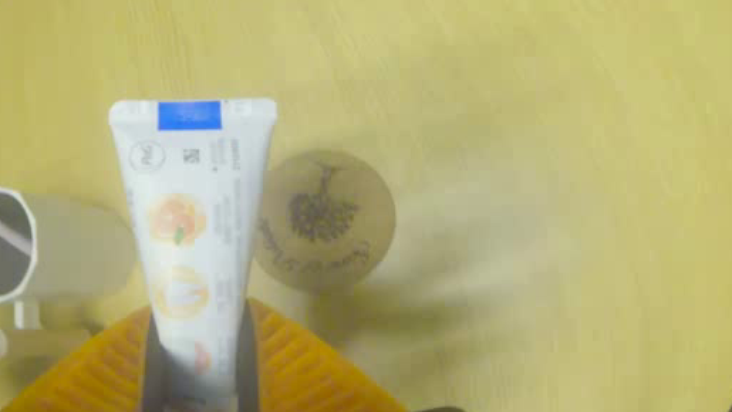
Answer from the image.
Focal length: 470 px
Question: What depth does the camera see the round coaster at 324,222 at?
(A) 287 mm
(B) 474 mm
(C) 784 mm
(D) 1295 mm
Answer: (A) 287 mm

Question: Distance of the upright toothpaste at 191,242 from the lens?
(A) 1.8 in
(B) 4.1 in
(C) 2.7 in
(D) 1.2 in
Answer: (B) 4.1 in

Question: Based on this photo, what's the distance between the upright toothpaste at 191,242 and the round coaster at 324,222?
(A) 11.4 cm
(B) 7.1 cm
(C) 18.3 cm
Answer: (C) 18.3 cm

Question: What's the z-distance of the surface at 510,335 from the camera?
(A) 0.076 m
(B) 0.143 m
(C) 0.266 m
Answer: (C) 0.266 m

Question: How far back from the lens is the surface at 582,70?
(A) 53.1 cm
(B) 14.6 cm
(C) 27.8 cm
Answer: (C) 27.8 cm

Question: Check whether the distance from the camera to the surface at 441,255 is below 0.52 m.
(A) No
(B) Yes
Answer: (B) Yes

